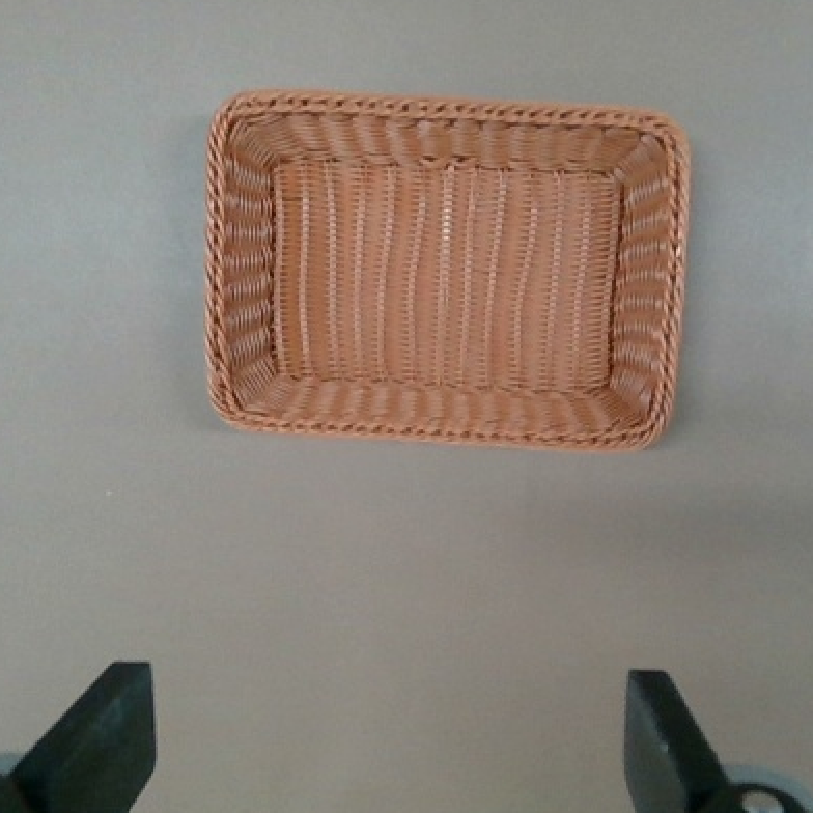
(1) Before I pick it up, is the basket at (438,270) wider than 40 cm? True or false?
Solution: False
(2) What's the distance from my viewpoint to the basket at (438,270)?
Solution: Roughly 635 mm from the viewpoint.
